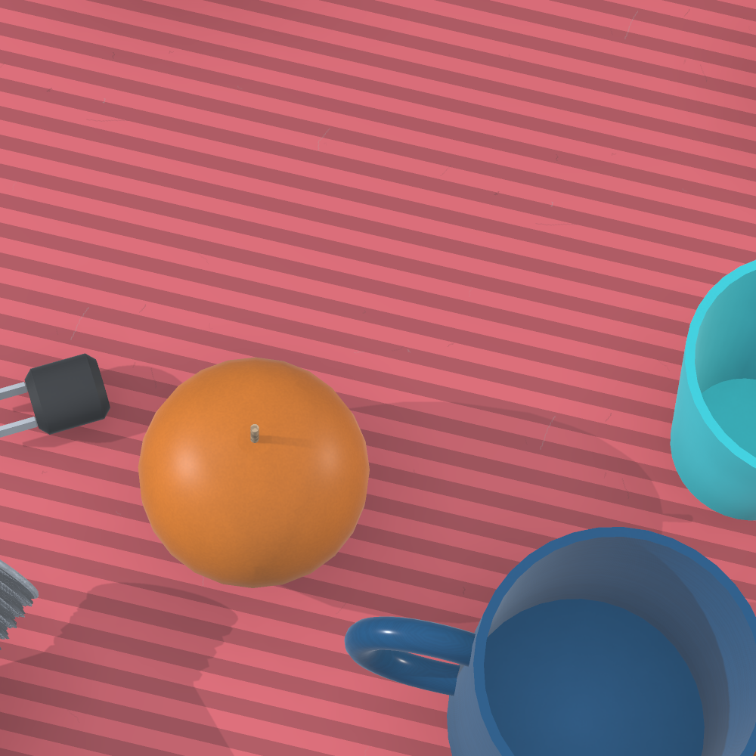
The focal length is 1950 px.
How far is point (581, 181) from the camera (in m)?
0.697
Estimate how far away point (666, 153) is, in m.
0.703
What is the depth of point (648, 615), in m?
0.632
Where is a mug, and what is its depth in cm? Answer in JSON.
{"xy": [588, 655], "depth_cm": 63.3}
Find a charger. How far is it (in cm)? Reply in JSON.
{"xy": [60, 395], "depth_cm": 63.7}
